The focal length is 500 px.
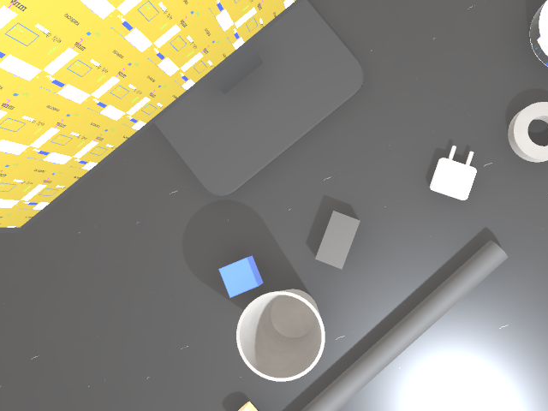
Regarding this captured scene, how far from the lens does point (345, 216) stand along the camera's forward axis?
1.719ft

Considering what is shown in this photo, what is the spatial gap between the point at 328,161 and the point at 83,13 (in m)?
0.314

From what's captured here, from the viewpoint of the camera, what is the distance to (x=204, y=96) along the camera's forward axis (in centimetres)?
56.4

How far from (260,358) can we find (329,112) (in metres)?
0.264

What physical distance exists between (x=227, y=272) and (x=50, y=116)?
0.787 ft

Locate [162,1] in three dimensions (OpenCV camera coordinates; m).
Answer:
(-0.071, -0.131, 0.329)

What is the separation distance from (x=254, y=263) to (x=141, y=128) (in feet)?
0.610

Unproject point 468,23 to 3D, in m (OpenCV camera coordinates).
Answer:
(0.212, -0.198, 0.536)

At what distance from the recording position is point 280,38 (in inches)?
21.82

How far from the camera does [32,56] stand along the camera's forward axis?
0.970ft

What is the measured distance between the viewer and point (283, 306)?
1.799 ft

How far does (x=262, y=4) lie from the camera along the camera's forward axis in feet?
1.376

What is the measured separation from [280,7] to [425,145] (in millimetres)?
214

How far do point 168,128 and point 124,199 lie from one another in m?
0.094

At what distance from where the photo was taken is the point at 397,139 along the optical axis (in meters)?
0.542

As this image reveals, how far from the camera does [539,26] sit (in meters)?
0.495

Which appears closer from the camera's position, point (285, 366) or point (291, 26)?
point (285, 366)

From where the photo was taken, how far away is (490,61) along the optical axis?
53.1 cm

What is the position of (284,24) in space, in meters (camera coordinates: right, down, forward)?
(0.012, -0.199, 0.554)
